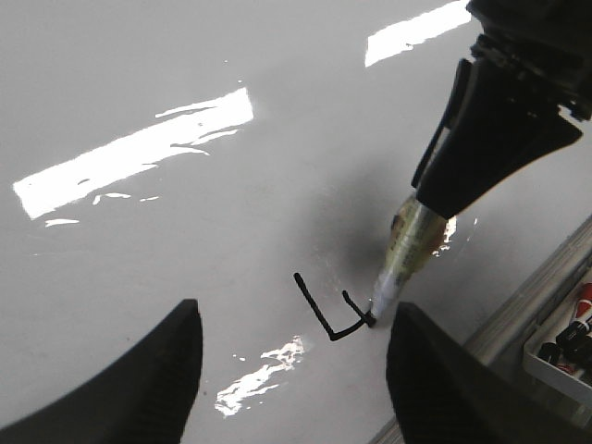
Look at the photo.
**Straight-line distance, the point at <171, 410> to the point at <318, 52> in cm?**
28.2

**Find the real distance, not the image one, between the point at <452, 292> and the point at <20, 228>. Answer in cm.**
24.9

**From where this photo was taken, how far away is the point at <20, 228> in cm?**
21.9

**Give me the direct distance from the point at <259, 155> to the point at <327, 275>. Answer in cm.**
8.3

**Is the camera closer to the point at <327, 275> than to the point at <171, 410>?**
No.

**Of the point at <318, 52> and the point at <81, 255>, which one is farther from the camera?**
point at <318, 52>

